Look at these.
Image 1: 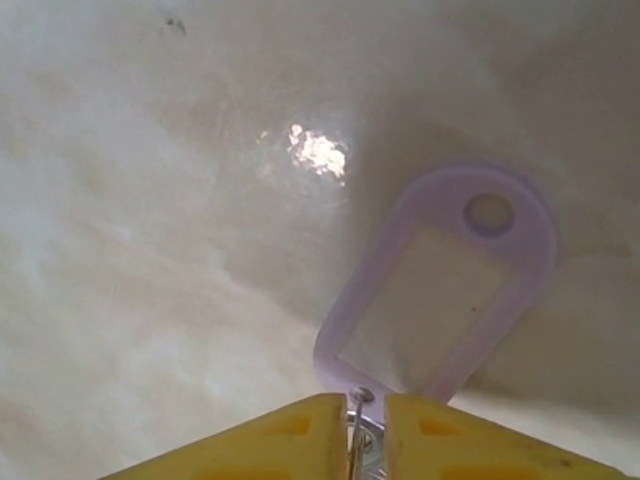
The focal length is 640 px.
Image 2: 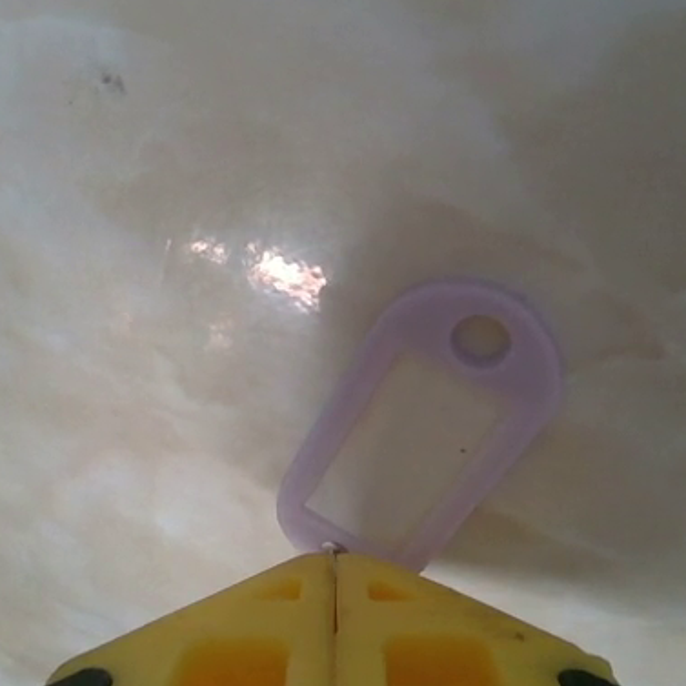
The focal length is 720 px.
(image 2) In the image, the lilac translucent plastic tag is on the right.
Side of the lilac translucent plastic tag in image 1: right.
